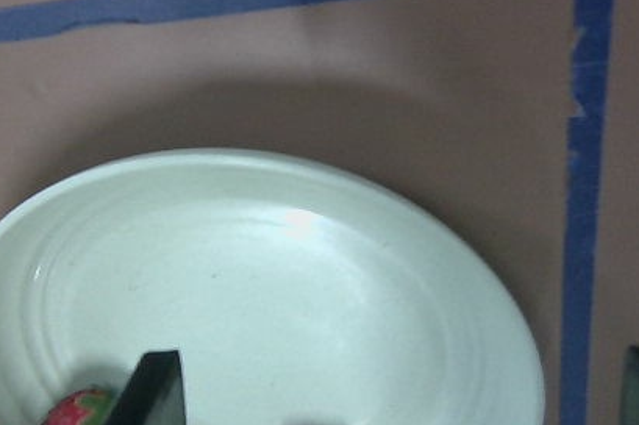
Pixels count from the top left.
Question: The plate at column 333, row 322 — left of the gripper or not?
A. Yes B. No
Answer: A. Yes

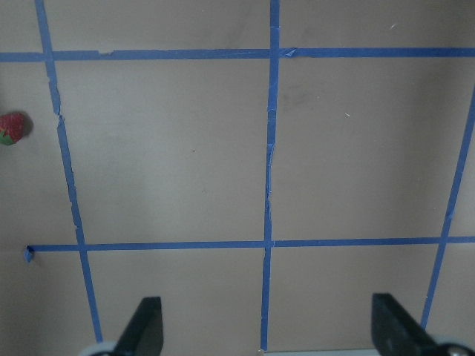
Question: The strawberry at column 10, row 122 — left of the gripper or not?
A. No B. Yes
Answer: B. Yes

